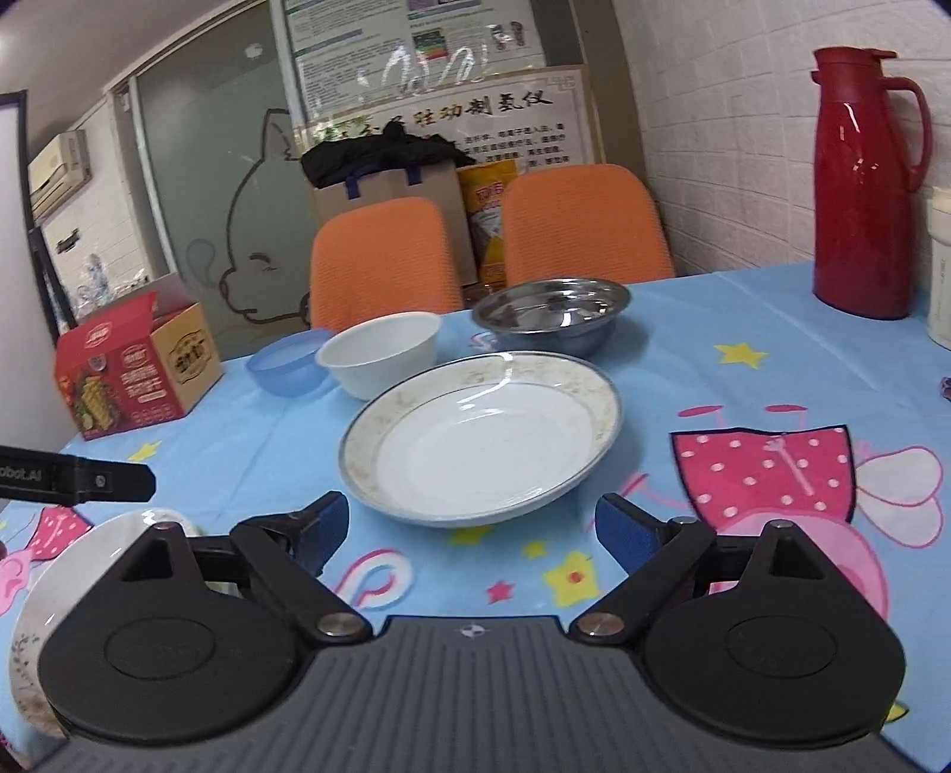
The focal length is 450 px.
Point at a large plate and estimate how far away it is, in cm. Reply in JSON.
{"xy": [481, 434], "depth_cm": 30.1}
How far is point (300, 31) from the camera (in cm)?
104.0
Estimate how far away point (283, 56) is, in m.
1.086
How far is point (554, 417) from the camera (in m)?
0.292
